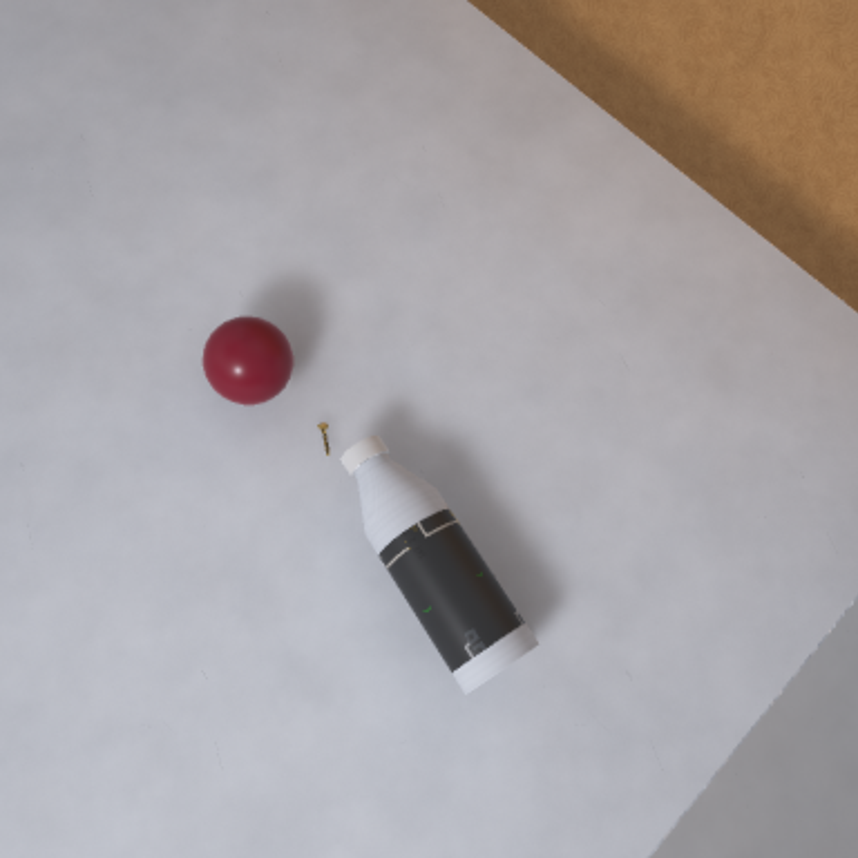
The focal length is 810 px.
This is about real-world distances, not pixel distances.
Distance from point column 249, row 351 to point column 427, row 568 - 0.182m
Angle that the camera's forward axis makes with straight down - 20 deg
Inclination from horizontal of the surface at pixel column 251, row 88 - 0 deg
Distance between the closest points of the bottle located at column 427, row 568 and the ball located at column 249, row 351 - 0.065m
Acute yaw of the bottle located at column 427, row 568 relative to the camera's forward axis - 38 deg
